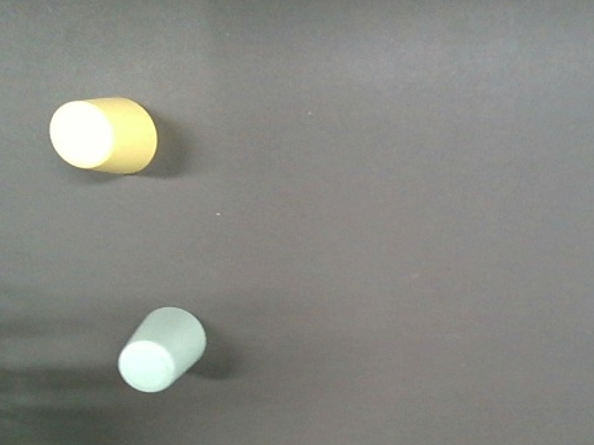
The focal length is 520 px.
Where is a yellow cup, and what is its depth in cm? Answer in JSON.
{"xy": [106, 135], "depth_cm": 44.8}
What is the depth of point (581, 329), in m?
0.583
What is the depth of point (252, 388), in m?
0.609
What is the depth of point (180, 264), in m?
0.564
